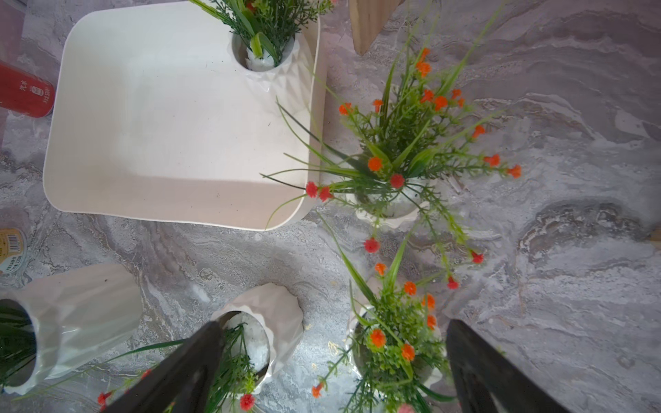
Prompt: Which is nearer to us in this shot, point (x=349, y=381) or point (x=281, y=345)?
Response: point (x=281, y=345)

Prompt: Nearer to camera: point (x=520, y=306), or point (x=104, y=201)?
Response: point (x=520, y=306)

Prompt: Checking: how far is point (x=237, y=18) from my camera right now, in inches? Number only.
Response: 8.3

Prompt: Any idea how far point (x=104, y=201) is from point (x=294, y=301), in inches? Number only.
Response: 13.0

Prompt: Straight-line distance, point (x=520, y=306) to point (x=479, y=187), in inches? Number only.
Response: 5.1

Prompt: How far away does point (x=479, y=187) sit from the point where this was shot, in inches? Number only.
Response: 10.9

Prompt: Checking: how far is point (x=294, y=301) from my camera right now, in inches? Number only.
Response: 11.6

